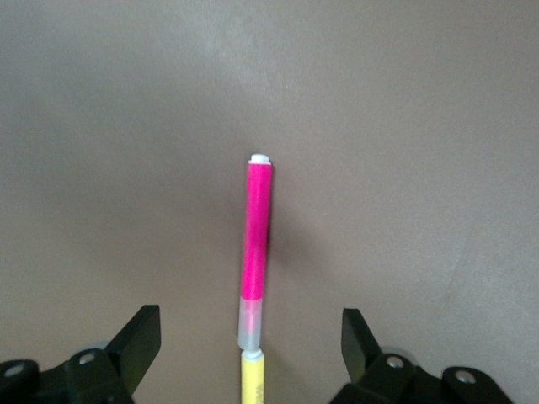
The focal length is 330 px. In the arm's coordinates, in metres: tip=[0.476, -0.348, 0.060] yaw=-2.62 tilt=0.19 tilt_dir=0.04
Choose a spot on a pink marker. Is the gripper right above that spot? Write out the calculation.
Pink marker: pixel (258, 168)
Spot straight below the gripper: (273, 295)
Gap right in the image: about -0.005 m
Gap up in the image: about 0.086 m
Image right, in the arm's axes = (cos(yaw), sin(yaw)) = (cos(-2.62), sin(-2.62)) = (-0.867, -0.498)
Image up, in the arm's axes = (-sin(yaw), cos(yaw)) = (0.498, -0.867)
Move = gap right * image right + gap up * image up = -0.005 * (-0.867, -0.498) + 0.086 * (0.498, -0.867) = (0.047, -0.072) m
Target = tip + move = (0.476, -0.348) + (0.047, -0.072) = (0.523, -0.420) m
Distance to move = sqrt(0.047^2 + (-0.072)^2) = 0.086 m
Lined up (within 0.02 m)? 0.086 >= 0.02, so no
